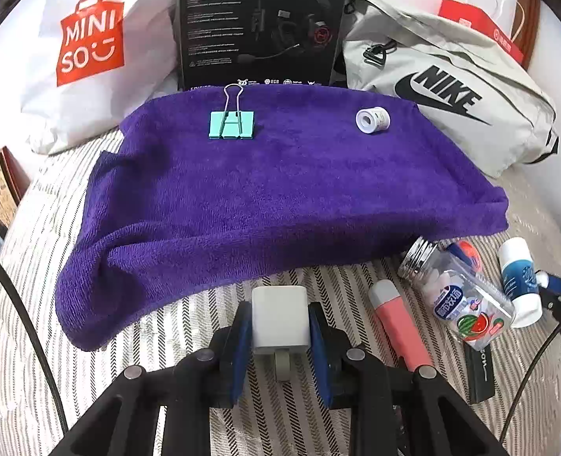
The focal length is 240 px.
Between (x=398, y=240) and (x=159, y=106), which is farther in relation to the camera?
(x=159, y=106)

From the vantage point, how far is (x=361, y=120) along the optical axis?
0.247 meters

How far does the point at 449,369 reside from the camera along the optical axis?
0.340 ft

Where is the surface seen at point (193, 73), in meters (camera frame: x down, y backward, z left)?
(-0.209, -0.260, 0.114)

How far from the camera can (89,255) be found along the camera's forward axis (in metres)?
0.088

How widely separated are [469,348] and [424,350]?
4.6cm

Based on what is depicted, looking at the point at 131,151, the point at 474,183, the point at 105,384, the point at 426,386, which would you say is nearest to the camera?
the point at 426,386

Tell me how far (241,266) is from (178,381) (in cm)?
7.0

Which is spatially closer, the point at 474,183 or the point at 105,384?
the point at 105,384

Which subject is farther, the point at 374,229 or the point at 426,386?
the point at 374,229

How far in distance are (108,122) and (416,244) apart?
33.8cm

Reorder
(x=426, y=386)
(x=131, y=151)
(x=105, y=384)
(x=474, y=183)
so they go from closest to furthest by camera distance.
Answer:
(x=426, y=386) < (x=105, y=384) < (x=131, y=151) < (x=474, y=183)

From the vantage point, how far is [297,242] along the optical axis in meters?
0.116

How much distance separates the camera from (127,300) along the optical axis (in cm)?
10.5

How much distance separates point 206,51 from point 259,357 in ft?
1.096

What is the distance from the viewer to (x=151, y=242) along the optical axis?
10.2cm

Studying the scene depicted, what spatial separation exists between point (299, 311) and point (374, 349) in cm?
5.6

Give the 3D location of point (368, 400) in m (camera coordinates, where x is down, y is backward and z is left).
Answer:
(0.046, -0.050, -0.024)

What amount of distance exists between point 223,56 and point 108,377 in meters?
0.349

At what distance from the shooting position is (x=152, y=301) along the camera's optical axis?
4.58 inches

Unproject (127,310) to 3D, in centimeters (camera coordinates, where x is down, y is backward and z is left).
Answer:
(4.3, -10.7, 8.4)

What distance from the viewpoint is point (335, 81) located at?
0.352 metres

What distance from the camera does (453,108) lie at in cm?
23.5
